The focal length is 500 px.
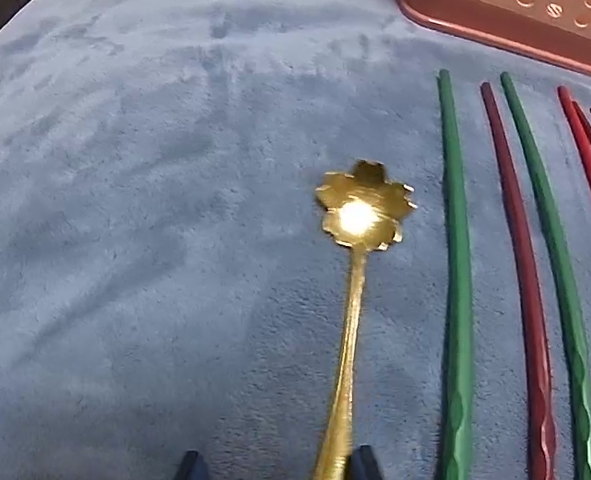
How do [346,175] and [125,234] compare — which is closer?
[125,234]

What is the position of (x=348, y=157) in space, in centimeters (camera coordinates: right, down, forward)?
(1.8, -2.8, 16.7)

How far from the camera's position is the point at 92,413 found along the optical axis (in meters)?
0.113

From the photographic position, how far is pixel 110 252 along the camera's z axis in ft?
0.446

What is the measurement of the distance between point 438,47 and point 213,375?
0.188m

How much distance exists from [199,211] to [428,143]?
0.089 metres

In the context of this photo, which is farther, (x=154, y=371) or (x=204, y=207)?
(x=204, y=207)

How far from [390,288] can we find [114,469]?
3.60 inches

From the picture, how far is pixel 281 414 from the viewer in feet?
0.392

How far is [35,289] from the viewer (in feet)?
0.416

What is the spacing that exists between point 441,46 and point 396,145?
8.8 centimetres

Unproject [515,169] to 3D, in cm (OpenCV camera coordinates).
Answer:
(8.7, -3.1, 18.3)

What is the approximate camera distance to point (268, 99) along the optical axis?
0.584 ft

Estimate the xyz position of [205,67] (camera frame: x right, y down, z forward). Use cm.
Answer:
(-3.4, -6.9, 18.6)

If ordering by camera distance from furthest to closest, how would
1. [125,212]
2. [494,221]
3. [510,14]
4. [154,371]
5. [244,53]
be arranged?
[510,14] → [244,53] → [494,221] → [125,212] → [154,371]

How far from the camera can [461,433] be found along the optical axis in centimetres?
11.9

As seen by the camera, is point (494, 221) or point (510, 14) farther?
point (510, 14)

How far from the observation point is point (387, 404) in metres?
0.124

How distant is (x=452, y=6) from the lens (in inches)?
9.13

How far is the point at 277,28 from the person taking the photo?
21.3 cm

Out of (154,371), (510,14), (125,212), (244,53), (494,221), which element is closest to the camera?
(154,371)

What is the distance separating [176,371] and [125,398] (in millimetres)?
15

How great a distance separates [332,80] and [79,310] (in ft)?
0.423
